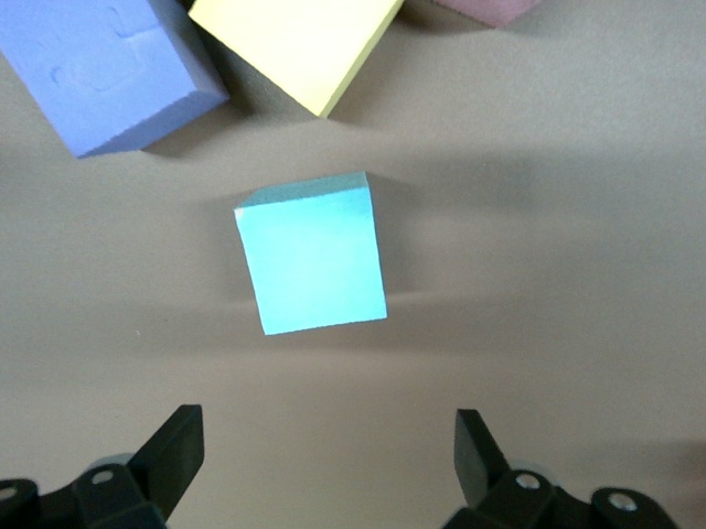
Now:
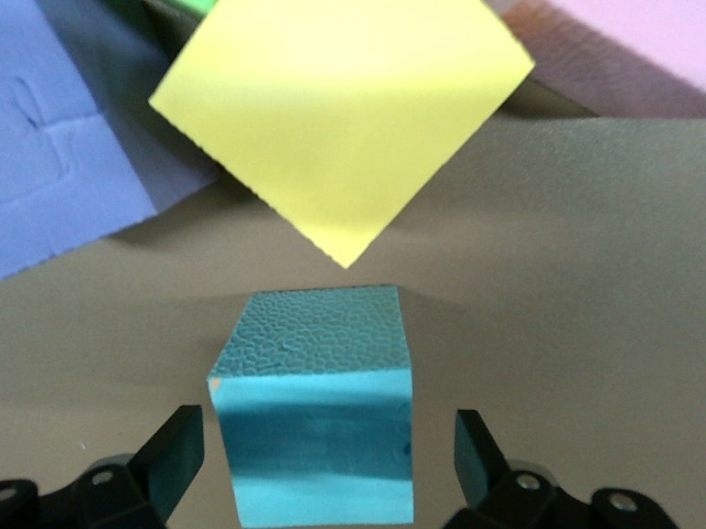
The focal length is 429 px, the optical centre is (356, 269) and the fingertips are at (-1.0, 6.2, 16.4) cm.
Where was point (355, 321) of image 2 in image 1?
[334, 183]
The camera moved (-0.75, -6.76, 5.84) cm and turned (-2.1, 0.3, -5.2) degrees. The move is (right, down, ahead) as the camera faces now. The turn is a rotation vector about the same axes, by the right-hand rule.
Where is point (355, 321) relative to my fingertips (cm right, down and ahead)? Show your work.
Match in image 1: (334, 183)
Lens distortion: small
Corrected for the turn = (334, 183) rotated by (2.1, -0.3, 5.2) degrees = (340, 165)
Disparity in y = 165 - 321 = -156 px
Pixels from centre = 165 - 269 = -104 px
Depth = (focal length * move down - pixels from centre * move ahead) / disparity = (429 * (-6.76) - (-104) * 5.84) / (-156) = (-2900.04 - (-607.36)) / (-156) = -2292.68 / (-156) = 14.7 cm
Right of the camera = (x - centre x) * depth / focal length = (355 - 356) * 14.7 / 429 = 0.0 cm
Down from the camera = (y - centre y) * depth / focal length = (321 - 269) * 14.7 / 429 = 1.8 cm
From the fingertips = (right, down, depth) - fingertips = (0.0, 1.8, 14.7) - (-1.0, 6.2, 16.4) = (1.0, -4.4, -1.7) cm
Would the fingertips close on that exact spot? no
